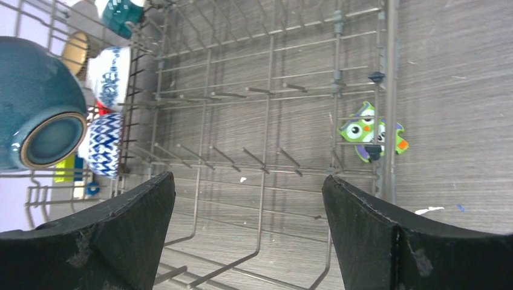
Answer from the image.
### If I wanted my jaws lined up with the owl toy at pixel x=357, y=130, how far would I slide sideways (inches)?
right by 4.9 in

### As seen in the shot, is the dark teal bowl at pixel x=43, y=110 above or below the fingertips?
above

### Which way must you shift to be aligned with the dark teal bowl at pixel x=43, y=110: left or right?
left

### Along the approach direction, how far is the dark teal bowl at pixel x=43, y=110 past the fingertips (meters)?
0.076 m

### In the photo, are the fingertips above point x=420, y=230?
yes

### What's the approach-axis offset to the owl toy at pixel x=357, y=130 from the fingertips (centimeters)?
12.8 cm

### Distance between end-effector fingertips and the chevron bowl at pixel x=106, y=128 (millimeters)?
333 mm

